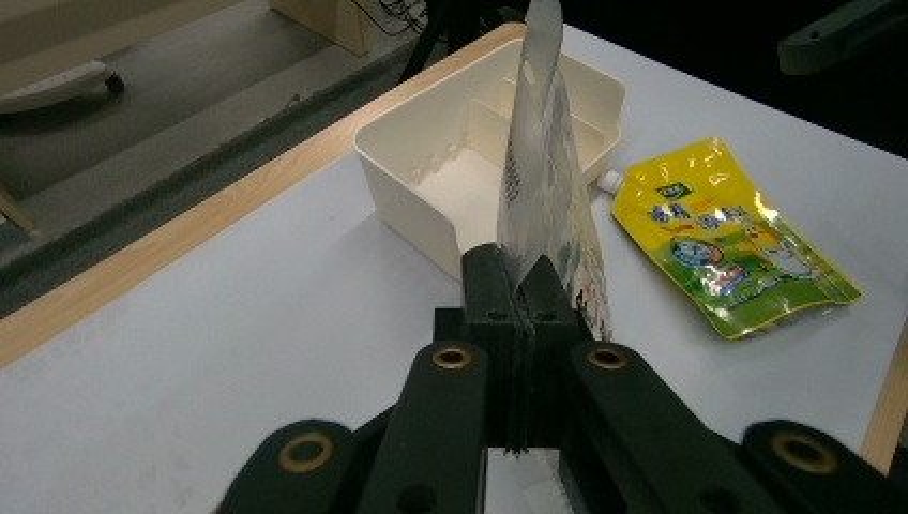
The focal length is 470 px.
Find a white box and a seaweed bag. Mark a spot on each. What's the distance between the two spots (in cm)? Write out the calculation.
White box: at (429, 146), depth: about 45.4 cm
Seaweed bag: at (707, 228), depth: about 42.3 cm
Gap across the image: about 26.8 cm
Depth gap = 45.4 - 42.3 = 3.1 cm
Distance = sqrt(gap across the image^2 + depth gap^2) = sqrt(26.8^2 + 3.1^2) = 27.0 cm
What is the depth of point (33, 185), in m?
1.31
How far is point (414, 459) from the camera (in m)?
0.05
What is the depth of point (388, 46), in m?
1.77
